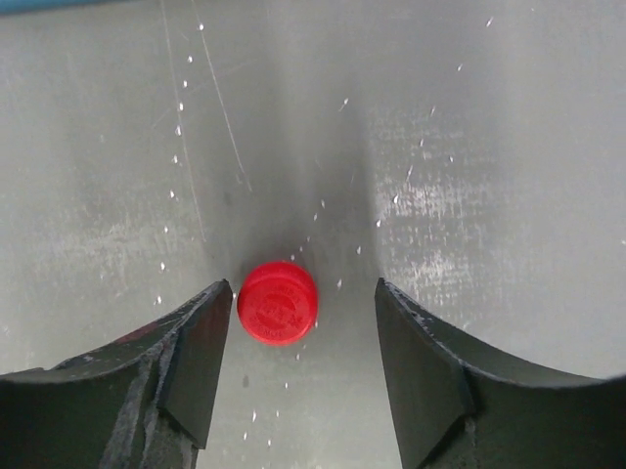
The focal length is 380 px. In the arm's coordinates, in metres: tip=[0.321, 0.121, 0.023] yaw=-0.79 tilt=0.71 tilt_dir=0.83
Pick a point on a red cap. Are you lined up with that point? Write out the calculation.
Red cap: pixel (276, 302)
Going straight down, the gripper lands at: (303, 289)
Gap right in the picture ≈ -0.011 m
Gap up in the picture ≈ -0.004 m
Picture right, in the arm's axes = (cos(yaw), sin(yaw)) = (cos(-0.79), sin(-0.79)) = (0.704, -0.710)
Picture up, in the arm's axes = (-sin(yaw), cos(yaw)) = (0.710, 0.704)
Move = gap right × picture right + gap up × picture up = -0.011 × (0.704, -0.710) + (-0.004) × (0.710, 0.704) = (-0.011, 0.005) m
New position = tip + move = (0.321, 0.121) + (-0.011, 0.005) = (0.310, 0.126) m
Length of the move = √((-0.011)² + 0.005²) = 0.012 m
Lined up (within 0.02 m)? 0.012 < 0.02, so yes
